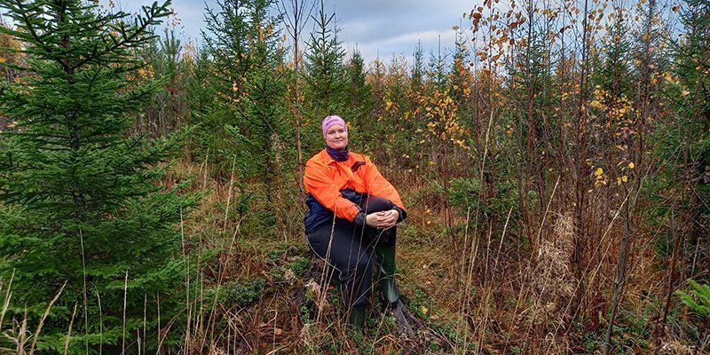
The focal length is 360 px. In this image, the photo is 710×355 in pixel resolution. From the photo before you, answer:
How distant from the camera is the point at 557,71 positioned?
3.30m

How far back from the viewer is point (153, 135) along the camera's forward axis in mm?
6250

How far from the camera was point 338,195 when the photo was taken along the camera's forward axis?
2.60 meters

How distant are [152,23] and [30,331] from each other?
1707 millimetres

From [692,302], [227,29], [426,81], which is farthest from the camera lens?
[426,81]

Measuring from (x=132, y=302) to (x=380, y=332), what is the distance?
1639 millimetres

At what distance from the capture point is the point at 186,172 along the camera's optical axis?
5.72 metres

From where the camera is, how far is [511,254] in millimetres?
3578

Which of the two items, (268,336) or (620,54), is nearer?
(268,336)

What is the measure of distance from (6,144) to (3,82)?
0.45m

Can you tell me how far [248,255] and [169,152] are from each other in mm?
1546

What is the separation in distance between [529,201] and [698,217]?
1.36 meters

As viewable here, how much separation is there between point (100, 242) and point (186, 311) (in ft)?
2.37

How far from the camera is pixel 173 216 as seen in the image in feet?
7.20

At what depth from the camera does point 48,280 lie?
1.98m

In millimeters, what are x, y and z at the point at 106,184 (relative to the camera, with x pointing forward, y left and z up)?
(1978, 1377, -37)

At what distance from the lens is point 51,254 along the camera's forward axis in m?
1.97

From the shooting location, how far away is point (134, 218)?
6.73 feet

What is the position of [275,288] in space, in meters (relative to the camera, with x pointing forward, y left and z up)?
(3.02, 0.67, -0.94)

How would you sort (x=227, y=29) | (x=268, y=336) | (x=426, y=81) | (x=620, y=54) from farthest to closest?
1. (x=426, y=81)
2. (x=227, y=29)
3. (x=620, y=54)
4. (x=268, y=336)

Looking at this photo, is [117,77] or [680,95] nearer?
[117,77]

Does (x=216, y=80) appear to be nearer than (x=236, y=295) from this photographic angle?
No

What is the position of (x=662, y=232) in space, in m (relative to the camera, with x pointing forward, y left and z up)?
(3.49, -3.00, -0.53)
